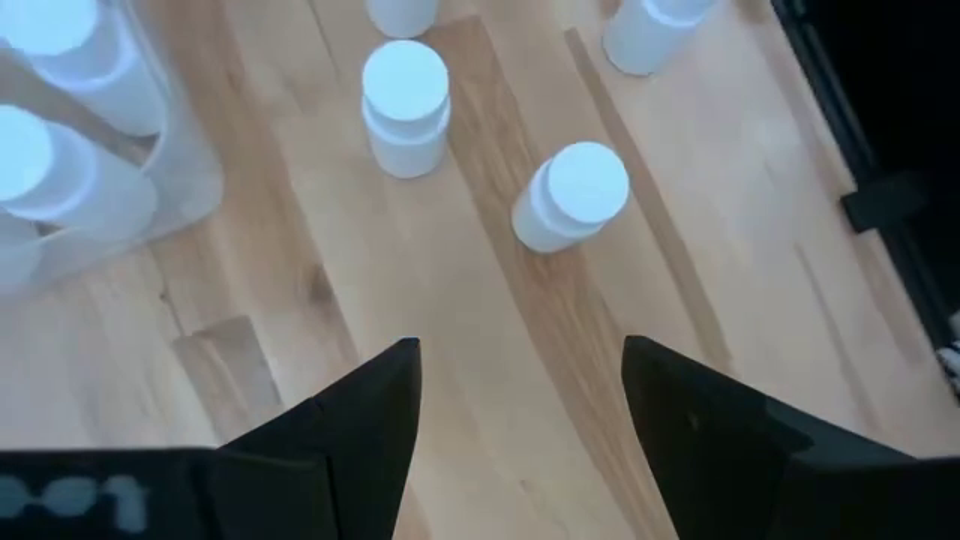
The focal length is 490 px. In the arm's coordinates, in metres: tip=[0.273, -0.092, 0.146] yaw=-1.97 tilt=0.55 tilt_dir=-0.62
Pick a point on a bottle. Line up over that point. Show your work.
Bottle: pixel (405, 107)
Where the gripper would land: (466, 364)
Gap right in the image ~ -0.033 m
Gap up in the image ~ 0.102 m
Image right, in the arm's axes = (cos(yaw), sin(yaw)) = (cos(-1.97), sin(-1.97)) = (-0.389, -0.921)
Image up, in the arm's axes = (-sin(yaw), cos(yaw)) = (0.921, -0.389)
Move = gap right * image right + gap up * image up = -0.033 * (-0.389, -0.921) + 0.102 * (0.921, -0.389) = (0.107, -0.009) m
Goal = tip + move = (0.273, -0.092) + (0.107, -0.009) = (0.380, -0.101) m
Length of the move = sqrt(0.107**2 + (-0.009)**2) = 0.107 m
Already lined up (within 0.02 m)? 0.107 >= 0.02, so no
